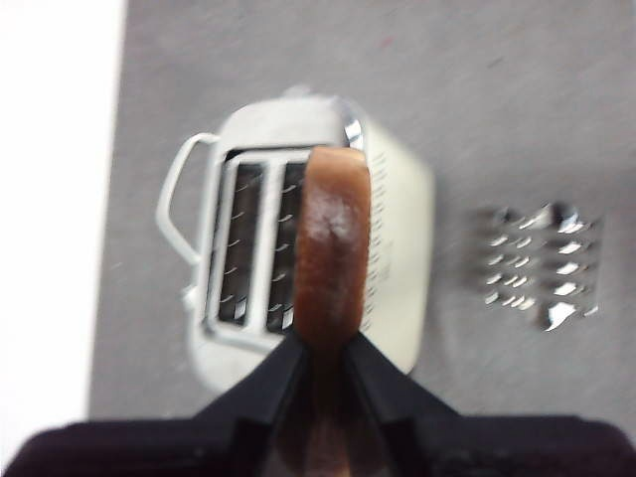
Operator: What's the depth of the cream toaster at <397, 228> in this frame? Tell me briefly.
Robot: Somewhere near 0.381 meters.
Operator: please estimate depth for pixel <165, 115>
Tell me briefly.
Robot: Somewhere near 0.732 meters.
Operator: Need to know the nearer one: pixel <557, 82> or pixel <143, 310>. Tell me briefly.
Robot: Pixel <557, 82> is the nearer one.
Operator: Checking: how far is the cream toaster at <397, 228> from pixel <143, 310>? Tell me briefly.
Robot: About 0.500 meters, straight-line.
Operator: quick q: pixel <607, 23> farther from cam than pixel <81, 29>?
Robot: No
Operator: For this image, determine the depth of pixel <52, 423>. Tell me briefly.
Robot: The depth is 0.712 meters.
Operator: Let me know the depth of pixel <175, 149>. Tell me briefly.
Robot: About 0.712 meters.
